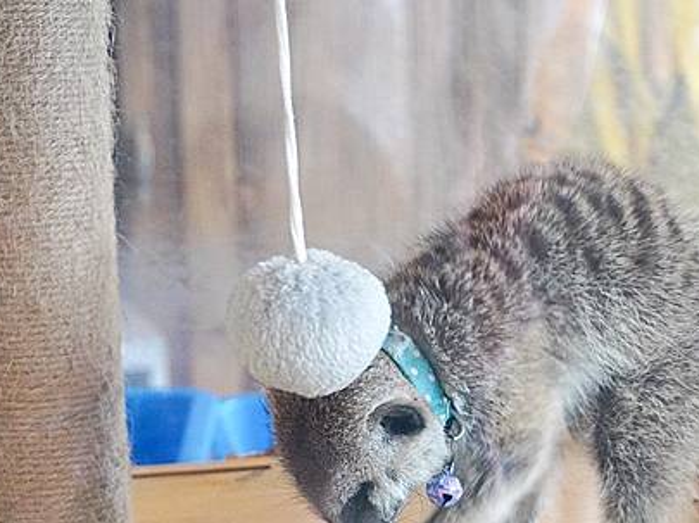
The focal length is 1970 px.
1. Guess how far the white pom pom toy at (308,321) is from the lens. Roughly is fine.
Roughly 69 cm
2. From the camera, how far is the blue bandana collar at (437,404)? Roughly is fine.
Roughly 77 cm
3. What distance is pixel (634,166) from the camera at? Roughly is fine.
Roughly 82 cm
4. the depth at pixel (577,125)? Roughly is fine.
Roughly 82 cm
5. How far from pixel (54,496) is the blue bandana collar at (437,404)? Roughly is fine.
Roughly 21 cm
6. Is pixel (351,9) less than 50 cm away from where the picture was taken?
No
7. What's the camera's distance to pixel (54,496)? Roughly is fine.
Roughly 89 cm
